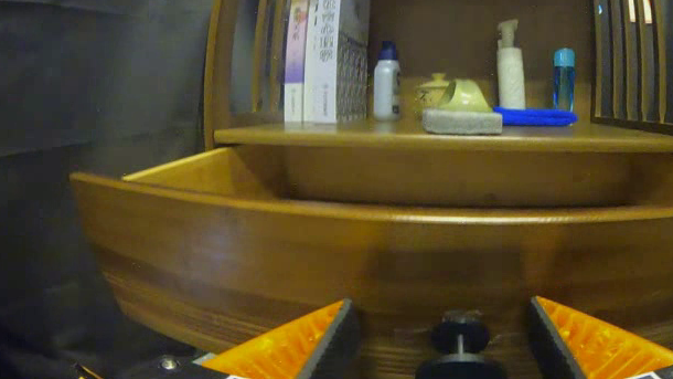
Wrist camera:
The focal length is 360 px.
- Depth reading at pixel x=258, y=60? [inches]
- Depth: 17.5 inches.
- As seen in the photo, which lies farther from the camera: pixel x=239, y=298 or the drawer knob?
- That would be pixel x=239, y=298.
